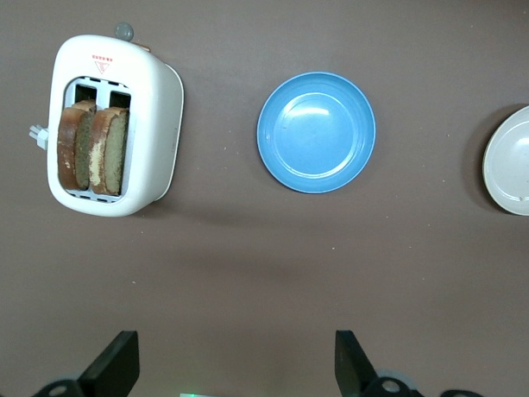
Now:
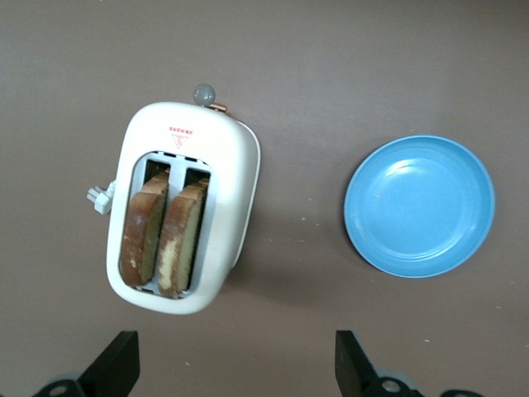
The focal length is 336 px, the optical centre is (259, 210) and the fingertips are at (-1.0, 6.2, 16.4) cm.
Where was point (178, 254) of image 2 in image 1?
[103, 154]
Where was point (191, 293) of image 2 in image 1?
[122, 197]
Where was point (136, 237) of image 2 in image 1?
[68, 142]
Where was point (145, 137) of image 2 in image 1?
[72, 64]
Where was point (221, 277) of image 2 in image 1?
[147, 184]
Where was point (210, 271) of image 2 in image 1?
[137, 177]
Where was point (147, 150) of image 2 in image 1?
[75, 75]
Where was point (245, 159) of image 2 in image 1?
[161, 84]
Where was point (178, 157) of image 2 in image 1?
[102, 82]
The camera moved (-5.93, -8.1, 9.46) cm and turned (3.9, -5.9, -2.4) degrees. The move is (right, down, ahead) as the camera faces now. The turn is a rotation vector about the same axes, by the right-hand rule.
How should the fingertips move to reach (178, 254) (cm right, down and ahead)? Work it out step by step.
Same point in image 1: (103, 154)
Lens distortion: small
Corrected for the turn = (103, 154) rotated by (-3.9, 5.9, 2.4) degrees = (146, 174)
Disparity in y = 174 - 254 = -80 px
Pixels from centre = 174 - 210 = -36 px
Depth = (focal length · move down - pixels from centre · move ahead) / disparity = (336 · (-8.1) - (-36) · 9.46) / (-80) = (-2721.6 - (-340.56)) / (-80) = -2381.04 / (-80) = 29.8 cm
Right of the camera = (x - centre x) · depth / focal length = (178 - 259) · 29.8 / 336 = -7.2 cm
Down from the camera = (y - centre y) · depth / focal length = (254 - 210) · 29.8 / 336 = 3.9 cm
Offset = (right, down, depth) - fingertips = (-7.2, 3.9, 29.8) - (-1.0, 6.2, 16.4) = (-6.2, -2.3, 13.4) cm
Between the fingers? no
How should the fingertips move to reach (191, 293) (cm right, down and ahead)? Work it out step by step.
Same point in image 1: (122, 197)
Lens distortion: small
Corrected for the turn = (122, 197) rotated by (-3.9, 5.9, 2.4) degrees = (161, 215)
Disparity in y = 215 - 293 = -78 px
Pixels from centre = 215 - 210 = 5 px
Depth = (focal length · move down - pixels from centre · move ahead) / disparity = (336 · (-8.1) - 5 · 9.46) / (-78) = (-2721.6 - 47.3) / (-78) = -2768.9 / (-78) = 35.5 cm
Right of the camera = (x - centre x) · depth / focal length = (191 - 259) · 35.5 / 336 = -7.2 cm
Down from the camera = (y - centre y) · depth / focal length = (293 - 210) · 35.5 / 336 = 8.8 cm
Offset = (right, down, depth) - fingertips = (-7.2, 8.8, 35.5) - (-1.0, 6.2, 16.4) = (-6.2, 2.6, 19.1) cm
Between the fingers? no
